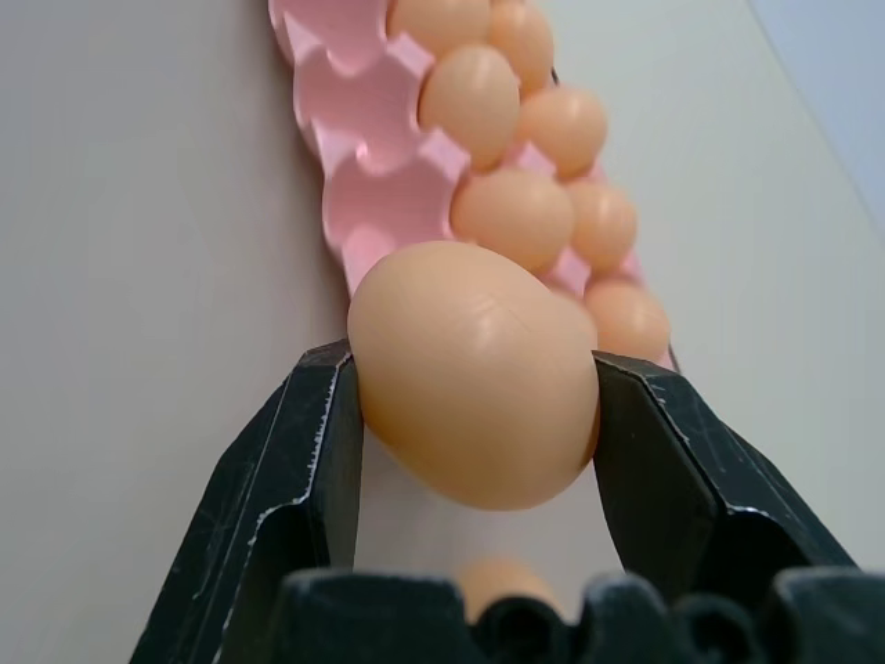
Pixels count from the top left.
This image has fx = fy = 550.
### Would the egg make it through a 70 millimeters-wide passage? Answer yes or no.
Yes.

